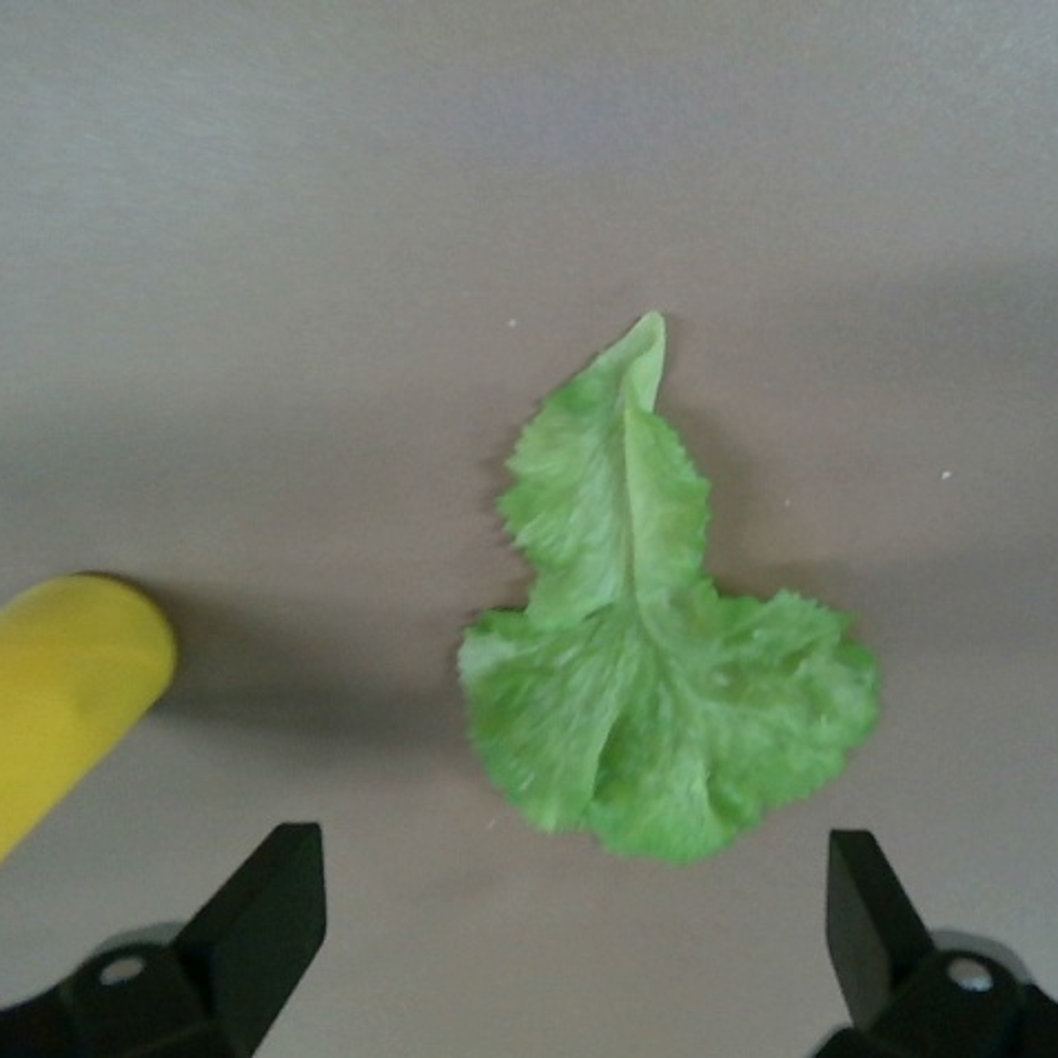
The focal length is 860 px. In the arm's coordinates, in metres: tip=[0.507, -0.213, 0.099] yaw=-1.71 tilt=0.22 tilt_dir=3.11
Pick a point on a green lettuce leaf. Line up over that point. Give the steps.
Green lettuce leaf: at (650, 708)
Going straight down, the gripper lands at: (591, 638)
Gap right in the image ≈ 0.016 m
Gap up in the image ≈ -0.024 m
Image right, in the arm's axes = (cos(yaw), sin(yaw)) = (cos(-1.71), sin(-1.71)) = (-0.139, -0.990)
Image up, in the arm's axes = (-sin(yaw), cos(yaw)) = (0.990, -0.139)
Move = gap right × image right + gap up × image up = 0.016 × (-0.139, -0.990) + (-0.024) × (0.990, -0.139) = (-0.026, -0.013) m
New position = tip + move = (0.507, -0.213) + (-0.026, -0.013) = (0.481, -0.226) m
Length of the move = √((-0.026)² + (-0.013)²) = 0.029 m
Lined up before the move (within 0.02 m)? 0.029 ≥ 0.02, so no
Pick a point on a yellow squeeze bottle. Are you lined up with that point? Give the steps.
Yellow squeeze bottle: at (36, 688)
Going straight down, the gripper lands at: (591, 638)
Gap right in the image ≈ -0.133 m
Gap up in the image ≈ 0.011 m (as if seen from straight overhead; perspective puts the point's pixel below the landing spot)
Image right, in the arm's axes = (cos(yaw), sin(yaw)) = (cos(-1.71), sin(-1.71)) = (-0.139, -0.990)
Image up, in the arm's axes = (-sin(yaw), cos(yaw)) = (0.990, -0.139)
Move = gap right × image right + gap up × image up = -0.133 × (-0.139, -0.990) + 0.011 × (0.990, -0.139) = (0.029, 0.130) m
New position = tip + move = (0.507, -0.213) + (0.029, 0.130) = (0.536, -0.083) m
Length of the move = √(0.029² + 0.130²) = 0.133 m
Lined up (within 0.02 m)? 0.133 ≥ 0.02, so no
